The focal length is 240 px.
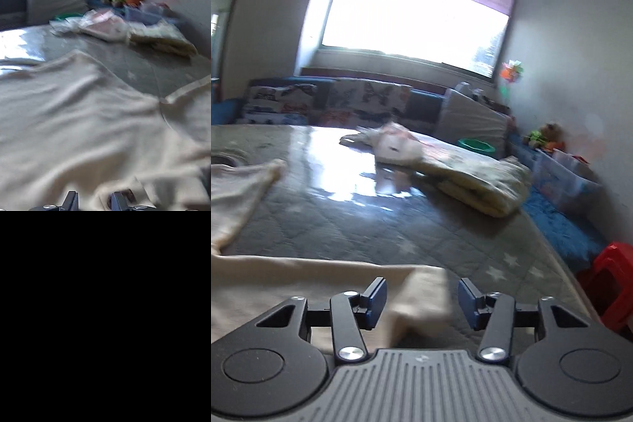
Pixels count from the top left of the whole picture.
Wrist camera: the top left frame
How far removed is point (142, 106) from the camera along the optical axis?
1.044 ft

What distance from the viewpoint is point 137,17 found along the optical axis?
1.745m

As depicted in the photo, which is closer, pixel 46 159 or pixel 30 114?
pixel 46 159

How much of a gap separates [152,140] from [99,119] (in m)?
0.069

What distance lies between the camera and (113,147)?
242 millimetres

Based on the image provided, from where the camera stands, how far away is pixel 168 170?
0.207m

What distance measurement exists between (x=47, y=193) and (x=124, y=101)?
0.609ft

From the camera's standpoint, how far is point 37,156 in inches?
8.56

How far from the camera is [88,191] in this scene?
0.187 metres

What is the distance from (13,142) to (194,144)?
0.651ft

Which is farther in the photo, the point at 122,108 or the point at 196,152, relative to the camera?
the point at 122,108

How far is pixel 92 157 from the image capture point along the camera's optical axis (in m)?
0.221

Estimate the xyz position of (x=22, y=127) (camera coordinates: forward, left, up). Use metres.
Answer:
(0.256, 0.095, -0.024)

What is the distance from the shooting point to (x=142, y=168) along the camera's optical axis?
0.728 feet

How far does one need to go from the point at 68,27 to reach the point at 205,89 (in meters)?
0.409

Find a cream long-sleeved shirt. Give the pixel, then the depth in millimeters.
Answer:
[46, 122], 269 millimeters

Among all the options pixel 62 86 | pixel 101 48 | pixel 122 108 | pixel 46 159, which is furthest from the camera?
pixel 101 48

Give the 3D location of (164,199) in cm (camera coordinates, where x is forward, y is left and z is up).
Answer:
(16.2, -4.5, -6.9)
